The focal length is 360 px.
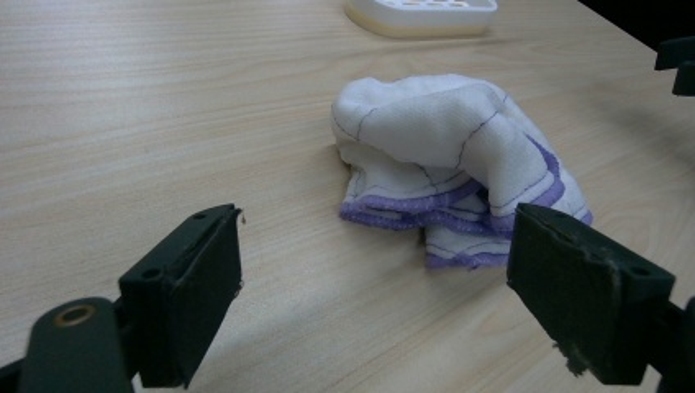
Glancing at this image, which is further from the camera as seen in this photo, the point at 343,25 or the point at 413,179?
the point at 343,25

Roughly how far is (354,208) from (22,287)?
124 millimetres

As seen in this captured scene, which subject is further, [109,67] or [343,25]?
[343,25]

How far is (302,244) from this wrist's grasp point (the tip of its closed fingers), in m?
0.05

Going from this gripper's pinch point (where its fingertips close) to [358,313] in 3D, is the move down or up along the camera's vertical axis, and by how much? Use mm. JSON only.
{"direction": "down", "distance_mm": 40}

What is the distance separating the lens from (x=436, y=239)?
168mm

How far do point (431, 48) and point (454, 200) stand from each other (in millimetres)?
203

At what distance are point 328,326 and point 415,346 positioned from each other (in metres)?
0.04

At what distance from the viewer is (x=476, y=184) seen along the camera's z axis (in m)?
0.16

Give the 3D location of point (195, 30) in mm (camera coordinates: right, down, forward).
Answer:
(-100, -110, 232)

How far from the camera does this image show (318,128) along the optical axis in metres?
0.21

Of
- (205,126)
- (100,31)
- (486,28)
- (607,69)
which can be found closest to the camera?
(205,126)

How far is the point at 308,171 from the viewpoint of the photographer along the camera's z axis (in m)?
0.18

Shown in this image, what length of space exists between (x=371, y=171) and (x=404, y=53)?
0.17 m

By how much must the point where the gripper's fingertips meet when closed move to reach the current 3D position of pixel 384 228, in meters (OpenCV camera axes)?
(0.008, 0.008, 0.061)

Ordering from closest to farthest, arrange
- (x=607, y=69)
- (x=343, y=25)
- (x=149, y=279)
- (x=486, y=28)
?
(x=149, y=279) → (x=343, y=25) → (x=486, y=28) → (x=607, y=69)

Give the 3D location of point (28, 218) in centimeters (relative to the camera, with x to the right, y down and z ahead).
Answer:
(-11.8, 0.8, 13.0)

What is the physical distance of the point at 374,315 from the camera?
14.5 centimetres

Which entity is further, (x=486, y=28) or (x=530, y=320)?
(x=486, y=28)

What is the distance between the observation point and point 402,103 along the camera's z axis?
0.15 meters

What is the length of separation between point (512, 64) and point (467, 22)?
0.06 m

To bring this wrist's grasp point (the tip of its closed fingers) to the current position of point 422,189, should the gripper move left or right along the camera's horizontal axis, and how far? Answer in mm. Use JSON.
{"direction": "right", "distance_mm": 24}

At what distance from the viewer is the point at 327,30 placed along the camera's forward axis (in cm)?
28.2

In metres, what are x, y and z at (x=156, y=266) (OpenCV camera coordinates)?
(-0.035, 0.013, 0.064)

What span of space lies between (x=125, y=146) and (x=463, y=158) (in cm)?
15.0

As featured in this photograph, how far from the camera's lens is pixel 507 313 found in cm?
16.4

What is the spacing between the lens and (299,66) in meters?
0.24
